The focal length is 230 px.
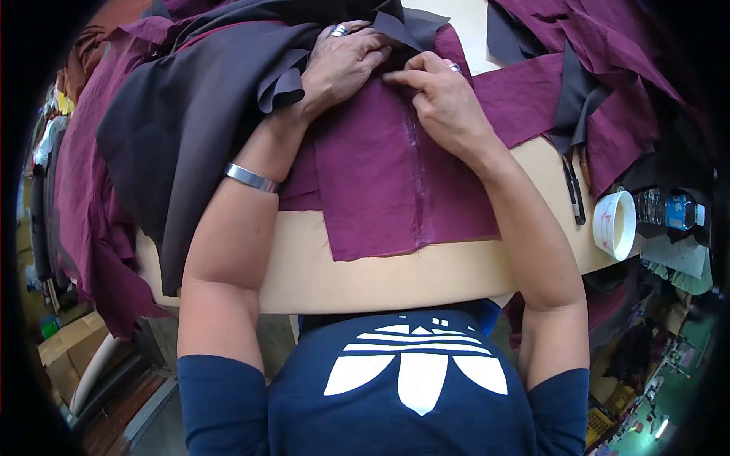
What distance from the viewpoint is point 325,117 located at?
0.662 ft

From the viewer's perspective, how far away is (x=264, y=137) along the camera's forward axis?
0.160 metres

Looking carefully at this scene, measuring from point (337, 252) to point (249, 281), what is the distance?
0.093 m

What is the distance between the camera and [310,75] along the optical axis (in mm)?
156

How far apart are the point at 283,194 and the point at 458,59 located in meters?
0.233

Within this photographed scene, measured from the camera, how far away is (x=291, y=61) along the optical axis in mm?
150

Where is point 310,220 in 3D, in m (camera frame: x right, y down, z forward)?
(-0.062, -0.018, 0.224)

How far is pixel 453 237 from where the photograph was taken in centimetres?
23.1

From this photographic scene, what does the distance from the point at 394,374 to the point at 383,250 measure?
11.9 cm

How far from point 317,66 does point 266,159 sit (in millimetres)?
93

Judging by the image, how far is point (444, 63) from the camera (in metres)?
0.161

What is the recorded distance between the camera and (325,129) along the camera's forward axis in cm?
20.5

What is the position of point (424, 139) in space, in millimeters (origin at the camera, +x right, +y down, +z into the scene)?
(49, -98, 209)

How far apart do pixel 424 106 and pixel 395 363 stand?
0.219 meters

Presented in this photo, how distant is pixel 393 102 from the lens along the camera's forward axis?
0.669ft

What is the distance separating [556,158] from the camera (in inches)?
8.85

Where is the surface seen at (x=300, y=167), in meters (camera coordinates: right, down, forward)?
(-0.071, -0.069, 0.211)

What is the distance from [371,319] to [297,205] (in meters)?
0.139
